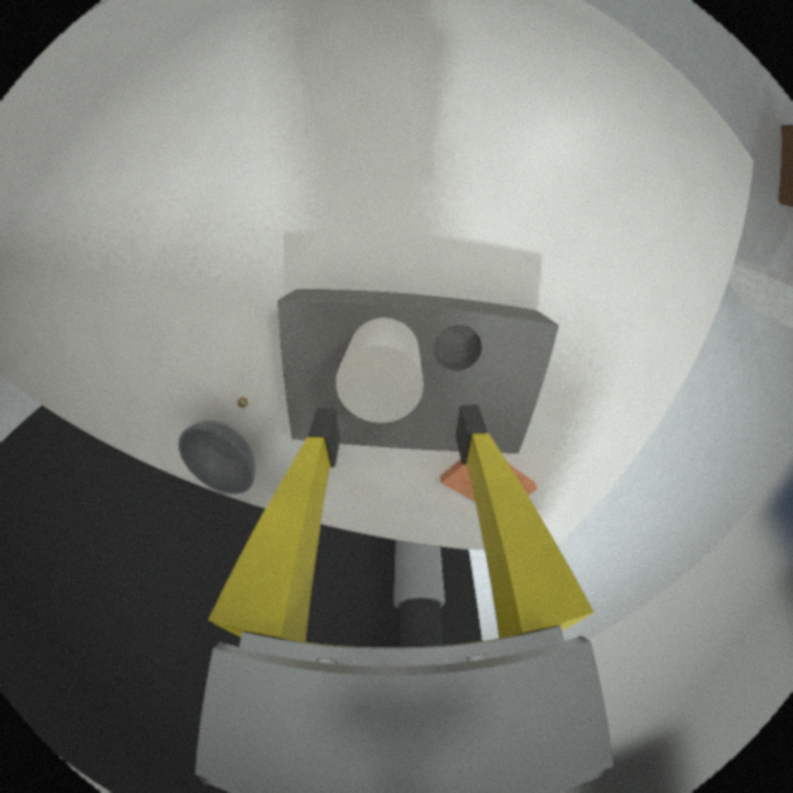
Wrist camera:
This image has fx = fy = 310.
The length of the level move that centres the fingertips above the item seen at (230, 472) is 9 inches.
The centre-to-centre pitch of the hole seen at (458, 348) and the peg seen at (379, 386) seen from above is 2 inches.
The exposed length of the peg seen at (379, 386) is 2 inches.
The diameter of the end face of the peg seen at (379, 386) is 2 inches.
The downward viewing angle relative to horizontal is 60 degrees.
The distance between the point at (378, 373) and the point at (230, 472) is 10 inches.
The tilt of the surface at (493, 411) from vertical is 90 degrees.
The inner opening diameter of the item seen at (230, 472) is 3 inches.
